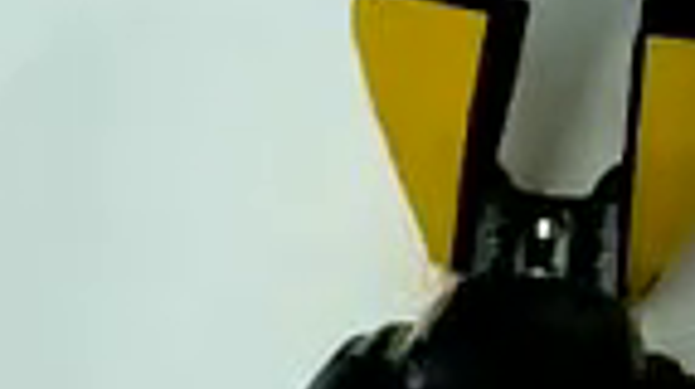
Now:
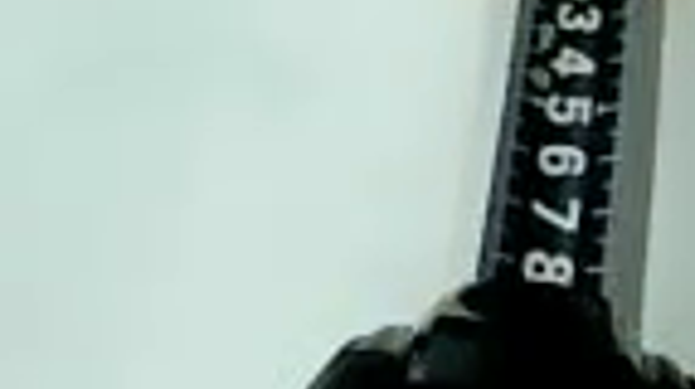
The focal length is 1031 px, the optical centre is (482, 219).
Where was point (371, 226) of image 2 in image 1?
[366, 219]
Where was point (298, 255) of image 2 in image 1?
[293, 249]
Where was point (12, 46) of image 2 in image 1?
[4, 39]
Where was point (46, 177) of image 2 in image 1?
[39, 172]
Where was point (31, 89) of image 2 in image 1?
[24, 84]
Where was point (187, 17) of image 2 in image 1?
[179, 8]
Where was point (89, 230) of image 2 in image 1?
[84, 226]
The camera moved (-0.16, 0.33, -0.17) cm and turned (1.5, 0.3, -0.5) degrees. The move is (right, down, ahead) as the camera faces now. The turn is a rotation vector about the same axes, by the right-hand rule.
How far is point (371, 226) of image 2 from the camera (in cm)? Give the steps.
Match in image 1: (366, 219)
Lens distortion: small
Without the rotation = (366, 219) rotated by (-1.5, -0.3, 0.5) degrees = (360, 245)
Disparity in y = 245 - 226 = 19 px
Pixels from centre = 245 - 219 = 26 px
Depth = (focal length * move down - pixels from centre * move ahead) / disparity = (1031 * 0.33 - 26 * (-0.17)) / 19 = (340.23 - (-4.42)) / 19 = 344.65 / 19 = 18.1 cm
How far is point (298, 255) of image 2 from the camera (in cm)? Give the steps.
Match in image 1: (293, 249)
Lens distortion: small
Without the rotation = (293, 249) rotated by (-1.5, -0.3, 0.5) degrees = (287, 274)
Disparity in y = 274 - 255 = 19 px
Pixels from centre = 274 - 219 = 55 px
Depth = (focal length * move down - pixels from centre * move ahead) / disparity = (1031 * 0.33 - 55 * (-0.17)) / 19 = (340.23 - (-9.35)) / 19 = 349.58 / 19 = 18.4 cm
